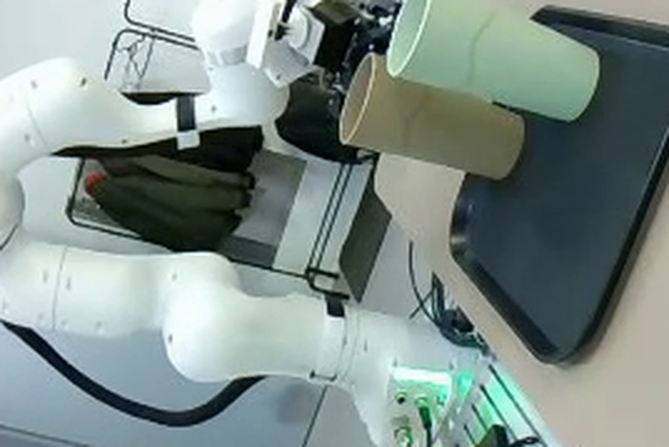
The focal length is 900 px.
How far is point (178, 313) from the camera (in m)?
1.05
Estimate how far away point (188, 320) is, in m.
1.05
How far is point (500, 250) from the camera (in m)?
0.82
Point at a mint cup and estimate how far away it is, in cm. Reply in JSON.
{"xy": [455, 41], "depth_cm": 66.5}
